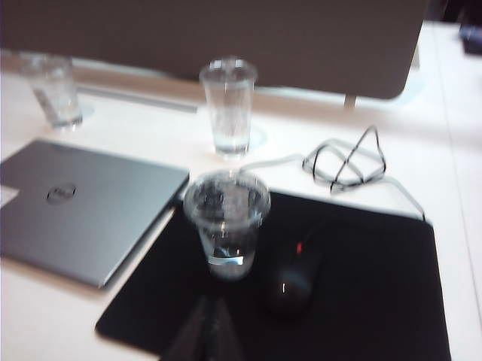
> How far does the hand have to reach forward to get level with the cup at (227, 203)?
roughly 24.3 cm
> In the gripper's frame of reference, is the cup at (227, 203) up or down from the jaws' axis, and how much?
down by 13.7 cm
